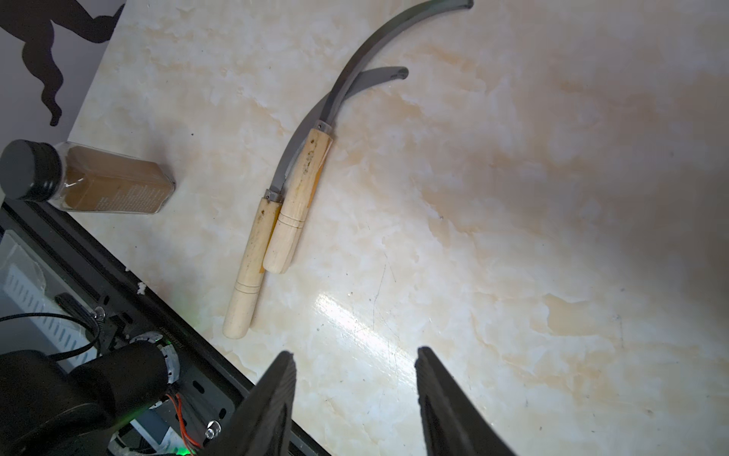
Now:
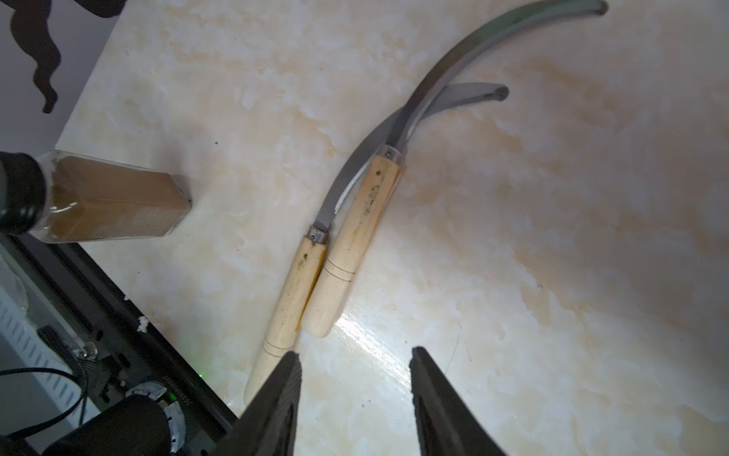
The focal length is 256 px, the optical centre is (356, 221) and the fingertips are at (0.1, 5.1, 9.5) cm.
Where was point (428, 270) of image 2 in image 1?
[359, 216]
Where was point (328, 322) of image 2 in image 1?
[282, 260]
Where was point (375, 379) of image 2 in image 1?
[325, 307]
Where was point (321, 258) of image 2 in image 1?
[275, 213]
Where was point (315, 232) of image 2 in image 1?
[270, 193]
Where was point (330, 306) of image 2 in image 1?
[283, 247]
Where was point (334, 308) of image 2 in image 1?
[287, 249]
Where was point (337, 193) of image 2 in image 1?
[286, 162]
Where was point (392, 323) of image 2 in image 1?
[335, 261]
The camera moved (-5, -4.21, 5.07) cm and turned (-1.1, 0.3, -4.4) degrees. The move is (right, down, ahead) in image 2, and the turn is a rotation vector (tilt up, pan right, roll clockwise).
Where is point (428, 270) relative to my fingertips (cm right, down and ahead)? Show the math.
Same point in image 1: (359, 216)
Lens distortion: small
With the camera's turn undone = (359, 216) rotated by (1.1, -0.3, 4.4) degrees = (358, 211)
Disparity in x = 358 − 428 = -70 px
Pixels from centre = 358 − 356 = 2 px
Depth = (focal length × move right − pixels from centre × move ahead) / disparity = (256 × (-5) − 2 × 5.07) / (-70) = (-1280 − 10.14) / (-70) = -1290.14 / (-70) = 18.4 cm
Right of the camera ≈ 5.1 cm
Down from the camera ≈ 3.3 cm
Offset = (right, down, depth) − fingertips = (5.1, 3.3, 18.4) − (0.1, 5.1, 9.5) = (5.0, -1.8, 8.9) cm
Between the fingers? no
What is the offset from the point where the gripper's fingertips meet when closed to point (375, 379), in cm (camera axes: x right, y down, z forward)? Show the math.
Same point in image 1: (325, 307)
Lens distortion: small
With the camera's turn undone = (325, 307) rotated by (1.1, -0.3, 4.4) degrees = (318, 299)
Disparity in y = 299 − 379 = -80 px
Pixels from centre = 299 − 221 = 78 px
Depth = (focal length × move down − pixels from centre × move ahead) / disparity = (256 × (-4.21) − 78 × 5.07) / (-80) = (-1077.76 − 395.46) / (-80) = -1473.22 / (-80) = 18.4 cm
Right of the camera ≈ 1.4 cm
Down from the camera ≈ 10.6 cm
Offset = (right, down, depth) − fingertips = (1.4, 10.6, 18.4) − (0.1, 5.1, 9.5) = (1.3, 5.5, 8.9) cm
Between the fingers? no
